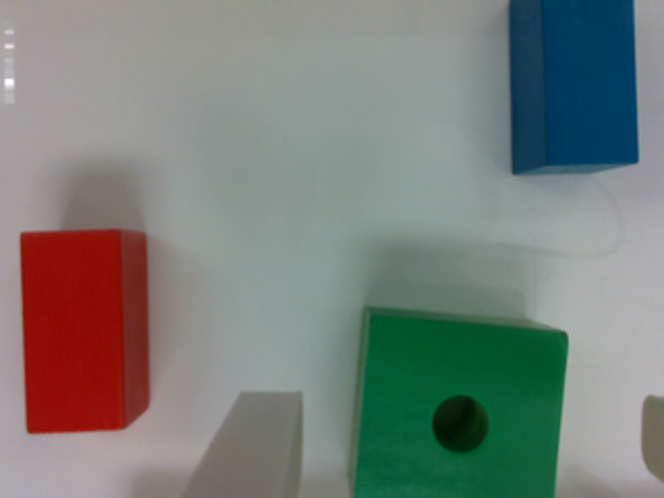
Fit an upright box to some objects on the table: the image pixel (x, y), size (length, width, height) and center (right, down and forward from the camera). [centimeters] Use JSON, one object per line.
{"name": "red block", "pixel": [86, 326], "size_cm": [5.7, 3.0, 3.0], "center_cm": [-7.5, 2.4, 20.2]}

